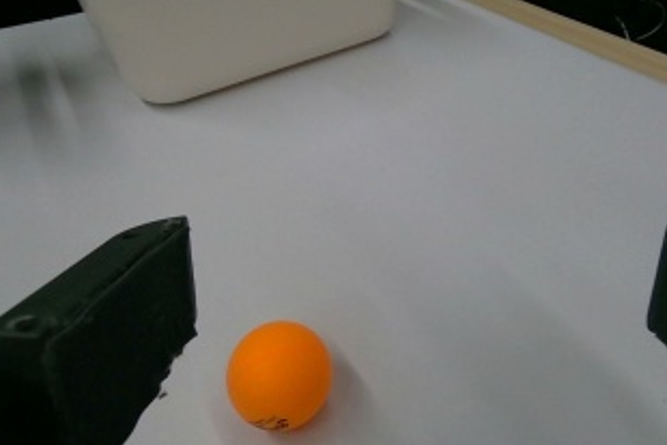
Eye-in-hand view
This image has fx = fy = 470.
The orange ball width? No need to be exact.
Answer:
about 38 mm
